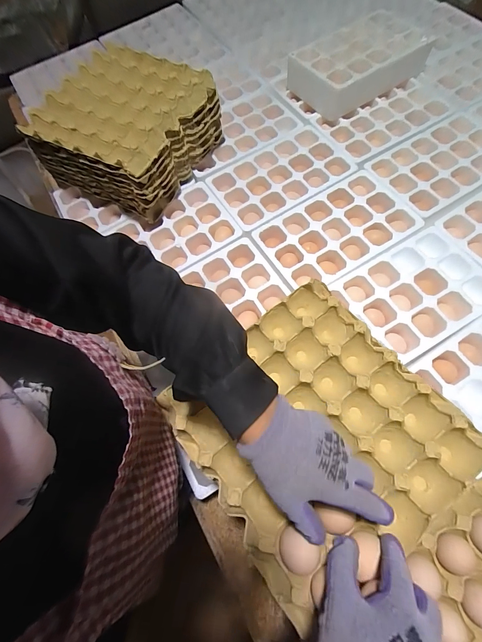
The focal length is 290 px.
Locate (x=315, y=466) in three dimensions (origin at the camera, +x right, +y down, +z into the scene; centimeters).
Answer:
(6.2, 12.0, 24.2)

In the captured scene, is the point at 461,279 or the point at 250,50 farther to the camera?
the point at 250,50

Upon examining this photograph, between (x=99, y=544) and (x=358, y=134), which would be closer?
(x=99, y=544)

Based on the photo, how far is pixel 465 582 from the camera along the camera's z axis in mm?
344

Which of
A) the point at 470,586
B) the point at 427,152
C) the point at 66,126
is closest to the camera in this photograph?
the point at 470,586

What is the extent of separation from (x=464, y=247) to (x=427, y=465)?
17.01 inches

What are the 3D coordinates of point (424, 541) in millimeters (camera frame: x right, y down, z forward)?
(219, 263, 351)

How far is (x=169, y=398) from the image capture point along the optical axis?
367mm

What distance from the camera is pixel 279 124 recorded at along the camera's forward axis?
2.390 ft

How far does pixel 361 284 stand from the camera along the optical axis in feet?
1.82

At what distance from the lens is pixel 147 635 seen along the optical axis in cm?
108.0

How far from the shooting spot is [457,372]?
487 mm

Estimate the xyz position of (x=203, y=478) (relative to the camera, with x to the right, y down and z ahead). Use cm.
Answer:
(-5.7, 23.8, 44.5)

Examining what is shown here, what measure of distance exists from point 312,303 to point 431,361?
9.11 inches

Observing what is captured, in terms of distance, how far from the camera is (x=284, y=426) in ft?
0.82

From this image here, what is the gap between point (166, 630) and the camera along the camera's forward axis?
1074mm

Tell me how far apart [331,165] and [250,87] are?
1.219 feet

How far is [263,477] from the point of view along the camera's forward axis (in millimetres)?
247

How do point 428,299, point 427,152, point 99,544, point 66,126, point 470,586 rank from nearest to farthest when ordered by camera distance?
point 99,544
point 470,586
point 428,299
point 66,126
point 427,152

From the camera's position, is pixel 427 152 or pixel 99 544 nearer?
pixel 99 544

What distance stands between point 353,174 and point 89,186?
0.57 metres

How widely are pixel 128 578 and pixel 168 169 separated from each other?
2.071 ft

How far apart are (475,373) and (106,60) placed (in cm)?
95.7
